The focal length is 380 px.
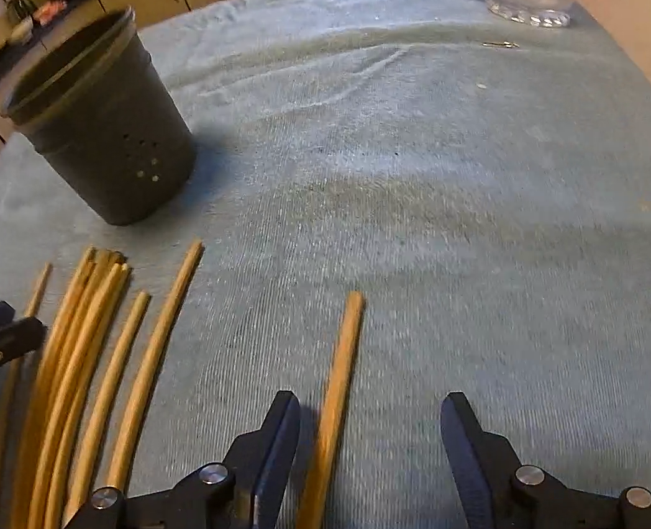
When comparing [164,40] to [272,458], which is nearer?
[272,458]

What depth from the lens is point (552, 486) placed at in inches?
2.36

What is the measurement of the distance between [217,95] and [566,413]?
0.274 m

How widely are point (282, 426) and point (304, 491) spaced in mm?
35

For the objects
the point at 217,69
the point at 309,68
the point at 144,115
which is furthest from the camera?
the point at 217,69

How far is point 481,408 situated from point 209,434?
0.328 feet

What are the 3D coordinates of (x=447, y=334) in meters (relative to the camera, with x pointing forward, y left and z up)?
(0.130, -0.043, -0.025)

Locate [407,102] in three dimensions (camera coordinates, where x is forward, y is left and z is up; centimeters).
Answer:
(19.9, -4.4, 9.2)

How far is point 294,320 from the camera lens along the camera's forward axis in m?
0.146

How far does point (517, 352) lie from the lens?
12.0 centimetres

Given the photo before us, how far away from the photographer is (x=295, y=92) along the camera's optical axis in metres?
0.225

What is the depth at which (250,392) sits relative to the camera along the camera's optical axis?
135mm

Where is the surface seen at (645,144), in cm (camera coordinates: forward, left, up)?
(15.5, -18.1, 7.7)

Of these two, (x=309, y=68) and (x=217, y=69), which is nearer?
(x=309, y=68)

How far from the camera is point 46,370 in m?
0.155

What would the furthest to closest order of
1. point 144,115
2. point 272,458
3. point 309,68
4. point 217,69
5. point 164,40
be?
point 164,40, point 217,69, point 309,68, point 144,115, point 272,458

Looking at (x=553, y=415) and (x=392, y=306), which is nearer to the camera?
(x=553, y=415)

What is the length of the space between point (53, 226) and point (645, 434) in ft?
1.151

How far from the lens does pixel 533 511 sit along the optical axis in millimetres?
56

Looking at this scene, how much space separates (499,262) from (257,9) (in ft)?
1.187

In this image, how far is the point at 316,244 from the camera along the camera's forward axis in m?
0.161

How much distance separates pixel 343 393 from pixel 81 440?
0.131 m

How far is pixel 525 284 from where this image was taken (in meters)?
0.132
